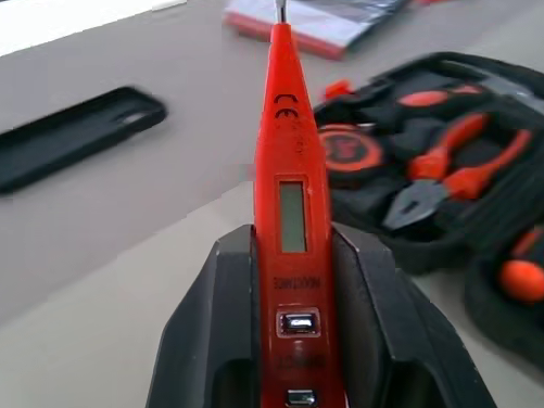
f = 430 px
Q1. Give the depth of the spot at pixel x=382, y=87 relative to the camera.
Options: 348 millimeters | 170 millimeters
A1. 348 millimeters

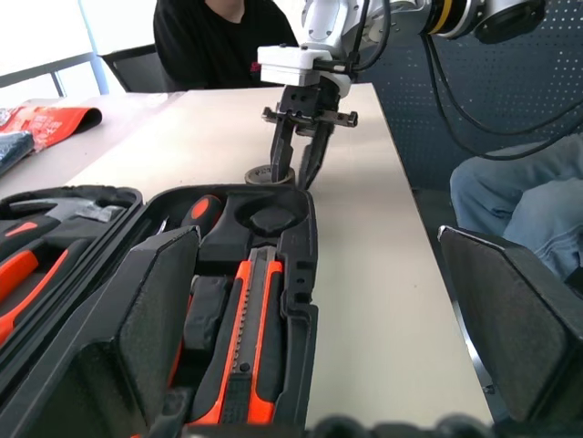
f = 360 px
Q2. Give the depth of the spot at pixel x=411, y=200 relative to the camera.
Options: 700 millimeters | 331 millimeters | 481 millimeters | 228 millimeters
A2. 331 millimeters

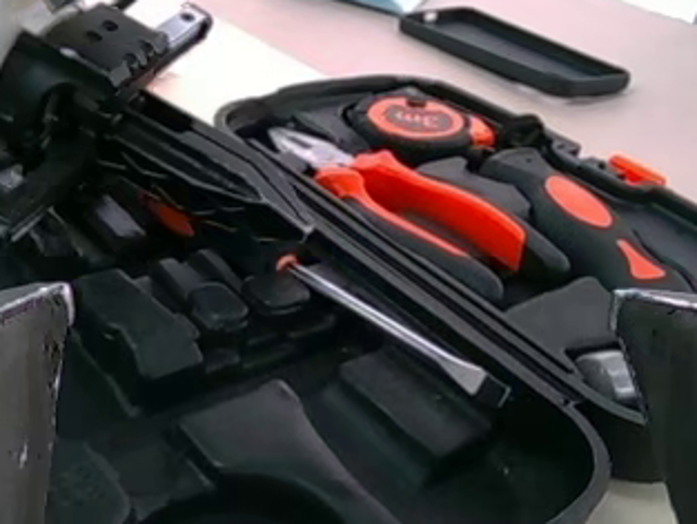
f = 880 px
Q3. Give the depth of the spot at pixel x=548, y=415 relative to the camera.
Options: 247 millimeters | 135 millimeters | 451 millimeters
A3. 247 millimeters

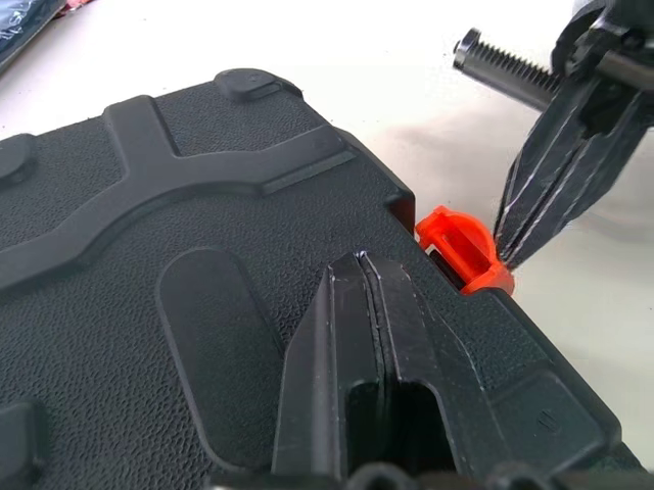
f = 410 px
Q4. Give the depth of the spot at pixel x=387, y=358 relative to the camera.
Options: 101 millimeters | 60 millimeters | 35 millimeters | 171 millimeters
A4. 60 millimeters

